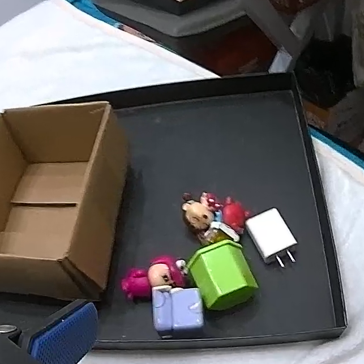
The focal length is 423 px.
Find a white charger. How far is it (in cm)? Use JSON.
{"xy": [273, 241], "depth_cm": 41.5}
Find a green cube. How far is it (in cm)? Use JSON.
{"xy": [222, 272], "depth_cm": 37.0}
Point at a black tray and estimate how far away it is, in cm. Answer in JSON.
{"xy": [323, 217], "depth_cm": 43.1}
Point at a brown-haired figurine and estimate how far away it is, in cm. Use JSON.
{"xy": [198, 215], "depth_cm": 42.5}
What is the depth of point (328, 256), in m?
0.408
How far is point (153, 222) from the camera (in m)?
0.460
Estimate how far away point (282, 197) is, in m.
0.465
